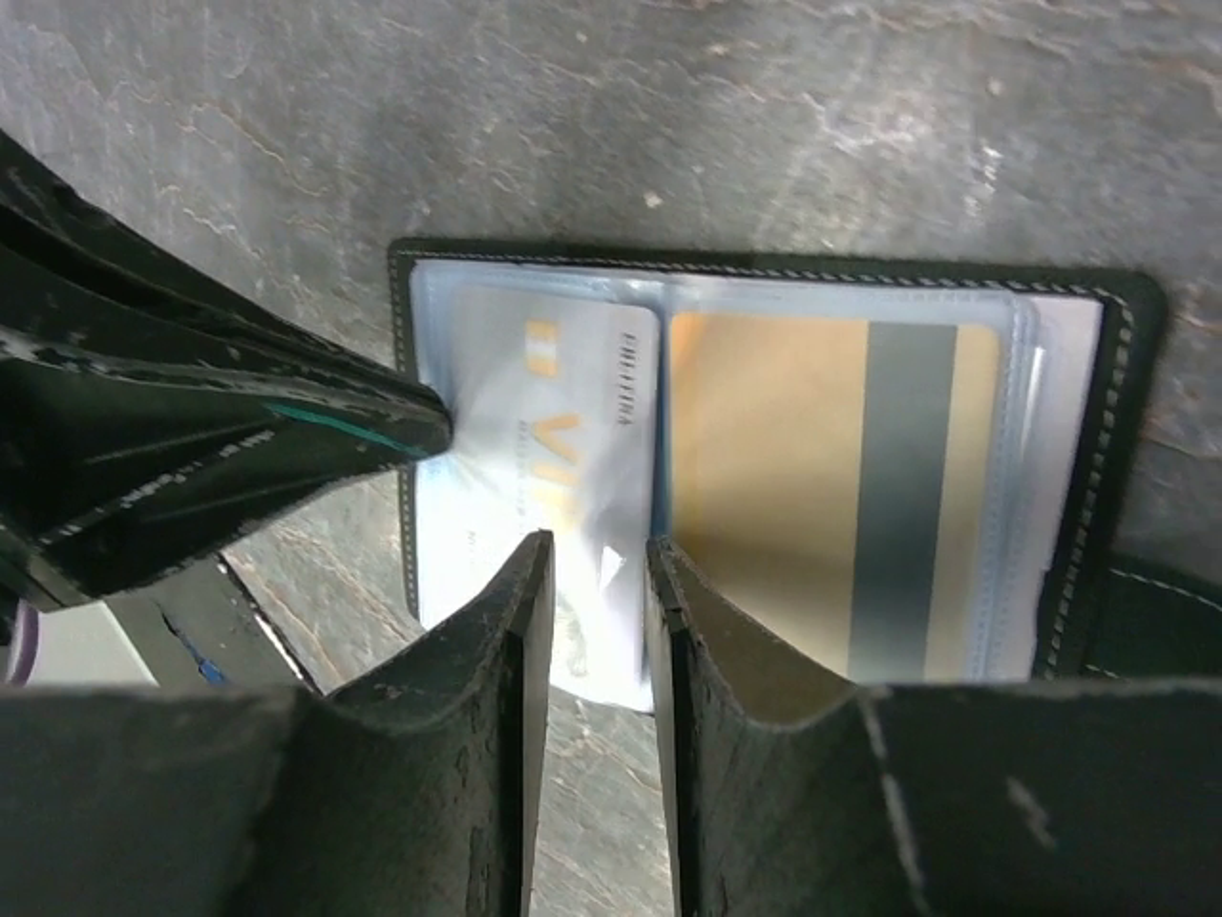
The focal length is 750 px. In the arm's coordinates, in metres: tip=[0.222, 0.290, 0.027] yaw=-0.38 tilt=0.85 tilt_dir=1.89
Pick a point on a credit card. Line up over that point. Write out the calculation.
Credit card: pixel (548, 373)
Going straight down, the gripper lands at: (624, 534)
Offset right in the image: about -0.018 m
Offset up in the image: about 0.033 m
Image right, in the arm's axes = (cos(yaw), sin(yaw)) = (cos(-0.38), sin(-0.38)) = (0.929, -0.371)
Image up, in the arm's axes = (-sin(yaw), cos(yaw)) = (0.371, 0.929)
Move = offset right * image right + offset up * image up = -0.018 * (0.929, -0.371) + 0.033 * (0.371, 0.929) = (-0.004, 0.037) m
New position = tip + move = (0.222, 0.290) + (-0.004, 0.037) = (0.218, 0.327) m
Distance to move = sqrt((-0.004)^2 + 0.037^2) = 0.037 m
Already lined up (within 0.02 m)? 0.037 >= 0.02, so no
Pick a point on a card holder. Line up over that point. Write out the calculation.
Card holder: pixel (1079, 333)
Going straight down, the gripper lands at: (624, 534)
Offset right in the image: about 0.076 m
Offset up in the image: about 0.045 m
Image right, in the arm's axes = (cos(yaw), sin(yaw)) = (cos(-0.38), sin(-0.38)) = (0.929, -0.371)
Image up, in the arm's axes = (-sin(yaw), cos(yaw)) = (0.371, 0.929)
Move = offset right * image right + offset up * image up = 0.076 * (0.929, -0.371) + 0.045 * (0.371, 0.929) = (0.087, 0.014) m
New position = tip + move = (0.222, 0.290) + (0.087, 0.014) = (0.309, 0.304) m
Distance to move = sqrt(0.087^2 + 0.014^2) = 0.088 m
Already lined up (within 0.02 m)? 0.088 >= 0.02, so no
